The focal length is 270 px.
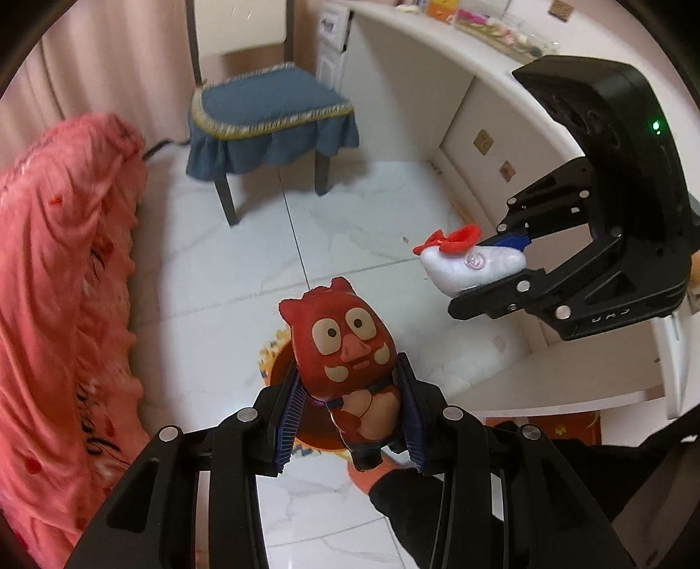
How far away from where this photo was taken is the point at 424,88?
0.747m

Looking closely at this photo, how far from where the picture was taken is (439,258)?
0.136m

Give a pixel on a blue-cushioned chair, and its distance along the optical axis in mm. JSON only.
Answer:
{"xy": [271, 114], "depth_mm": 554}

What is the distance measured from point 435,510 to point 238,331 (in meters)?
0.689

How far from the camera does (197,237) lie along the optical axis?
0.848 meters

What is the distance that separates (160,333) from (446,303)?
0.961 meters

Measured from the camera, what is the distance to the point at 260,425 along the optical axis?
73mm

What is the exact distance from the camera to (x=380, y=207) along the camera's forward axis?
1.005 metres

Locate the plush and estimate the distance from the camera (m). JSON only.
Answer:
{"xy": [473, 263], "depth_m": 0.128}

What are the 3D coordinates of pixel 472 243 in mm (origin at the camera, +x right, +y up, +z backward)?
(63, 29, -123)

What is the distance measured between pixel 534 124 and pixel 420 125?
1.672ft

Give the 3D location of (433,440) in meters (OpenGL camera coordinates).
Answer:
(0.025, -0.041, -0.068)

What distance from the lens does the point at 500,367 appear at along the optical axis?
837mm

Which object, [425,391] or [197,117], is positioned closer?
[425,391]

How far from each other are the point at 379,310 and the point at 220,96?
84.8 centimetres

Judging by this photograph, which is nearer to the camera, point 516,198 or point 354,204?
point 516,198

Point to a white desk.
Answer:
(460, 57)

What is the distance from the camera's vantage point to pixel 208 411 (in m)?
0.655

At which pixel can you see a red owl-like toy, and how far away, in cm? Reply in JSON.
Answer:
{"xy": [346, 350], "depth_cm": 9.5}

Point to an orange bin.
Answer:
(285, 363)

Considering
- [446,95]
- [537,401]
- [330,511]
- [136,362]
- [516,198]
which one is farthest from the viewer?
[446,95]

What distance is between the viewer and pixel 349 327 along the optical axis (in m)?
0.100
